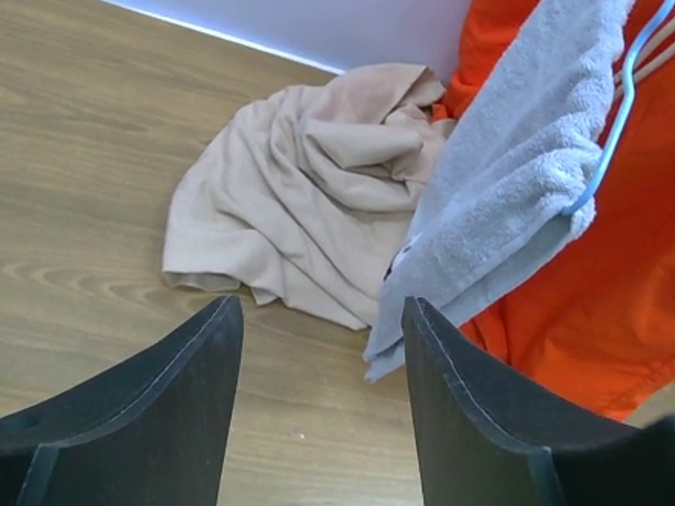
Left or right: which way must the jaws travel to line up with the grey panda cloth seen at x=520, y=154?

Right.

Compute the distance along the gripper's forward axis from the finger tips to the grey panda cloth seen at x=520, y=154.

0.135 meters.

